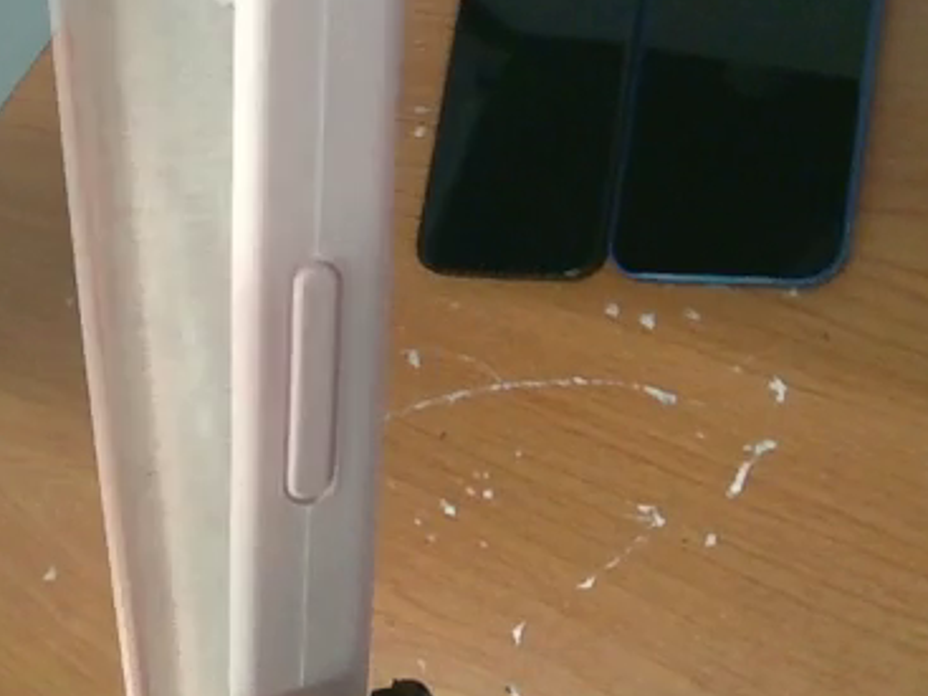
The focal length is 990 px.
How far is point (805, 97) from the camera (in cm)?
29.6
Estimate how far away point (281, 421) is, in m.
0.07
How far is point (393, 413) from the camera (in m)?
0.36
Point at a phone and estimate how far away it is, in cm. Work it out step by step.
Location: (764, 3)
Endpoints: (643, 32), (871, 64)
Apparent span = √((871 − 643)² + (64 − 32)²) = 230 px
Real span ≈ 7.0 cm
Depth = focal length × real span ÷ apparent span = 990 × 7.0 ÷ 230 = 30.1 cm
